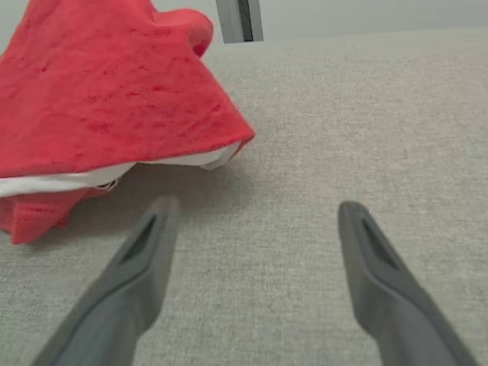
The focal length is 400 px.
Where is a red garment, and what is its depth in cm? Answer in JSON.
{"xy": [104, 97], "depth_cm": 15.8}
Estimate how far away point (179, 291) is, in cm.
16.9
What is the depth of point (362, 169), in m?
0.21
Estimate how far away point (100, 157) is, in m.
0.16
